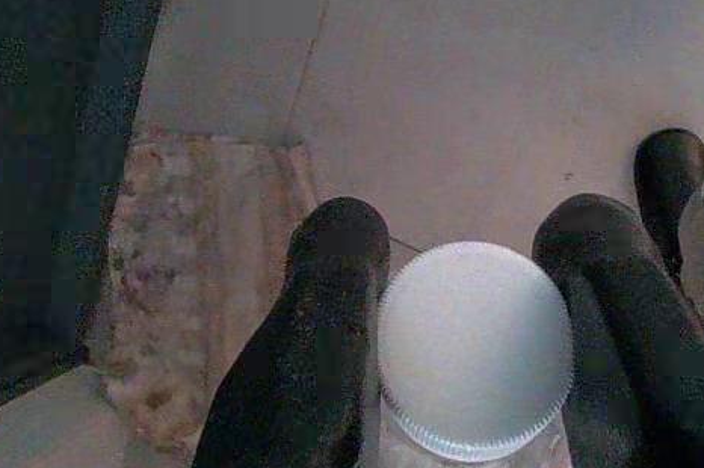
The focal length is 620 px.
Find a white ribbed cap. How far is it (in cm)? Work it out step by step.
Position in the image: (473, 349)
Edges: (475, 243), (475, 461)
Apparent size = 461 - 243 = 218 px
True size ≈ 2.7 cm
Depth = focal length × true size / apparent size = 620 × 2.7 / 218 = 7.7 cm
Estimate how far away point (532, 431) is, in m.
0.076
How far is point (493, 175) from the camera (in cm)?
61.3
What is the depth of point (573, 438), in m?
0.083
